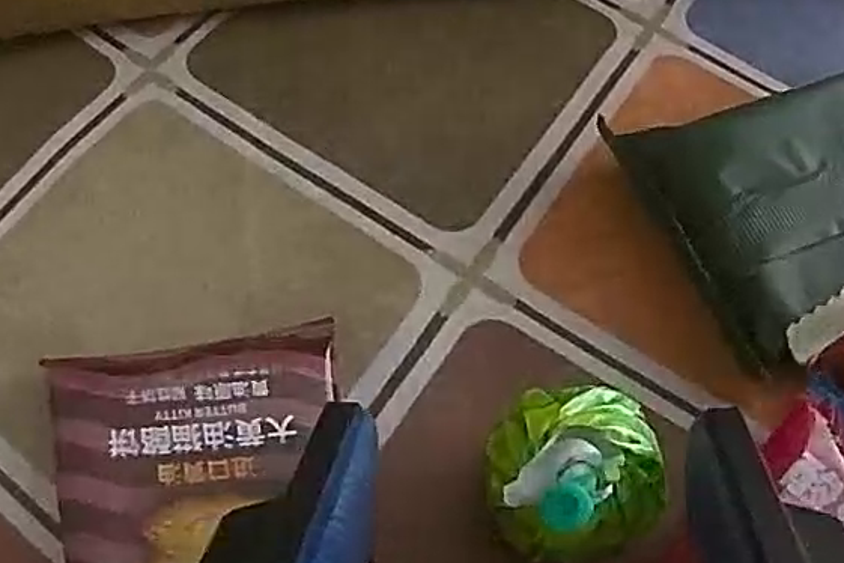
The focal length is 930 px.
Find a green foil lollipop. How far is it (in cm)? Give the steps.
Pixel: (570, 461)
Opposite edges: (567, 386), (583, 560)
Apparent size = sqrt((583 - 567)^2 + (560 - 386)^2) = 175 px
Real size: about 2.3 cm
Distance = focal length * real size / apparent size = 930 * 2.3 / 175 = 12.2 cm
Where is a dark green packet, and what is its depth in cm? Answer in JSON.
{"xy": [787, 196], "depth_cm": 15.9}
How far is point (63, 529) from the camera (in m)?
0.109
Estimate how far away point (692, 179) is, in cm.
15.7
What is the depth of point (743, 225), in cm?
15.4
